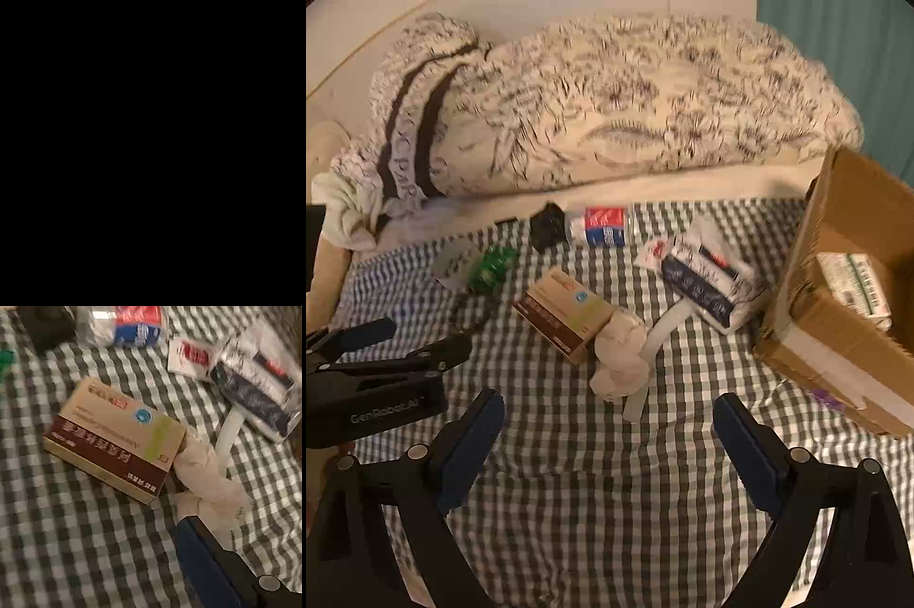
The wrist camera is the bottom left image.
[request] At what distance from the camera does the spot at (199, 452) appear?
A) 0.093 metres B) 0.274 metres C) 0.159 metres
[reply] B
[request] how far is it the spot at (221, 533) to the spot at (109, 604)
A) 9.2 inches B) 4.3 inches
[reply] B
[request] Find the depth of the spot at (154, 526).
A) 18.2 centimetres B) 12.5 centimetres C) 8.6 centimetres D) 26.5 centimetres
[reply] D
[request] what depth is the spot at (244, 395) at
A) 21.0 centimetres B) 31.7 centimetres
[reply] B
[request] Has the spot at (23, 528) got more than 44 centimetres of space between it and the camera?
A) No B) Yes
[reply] A
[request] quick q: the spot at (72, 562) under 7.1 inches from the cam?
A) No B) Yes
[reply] A
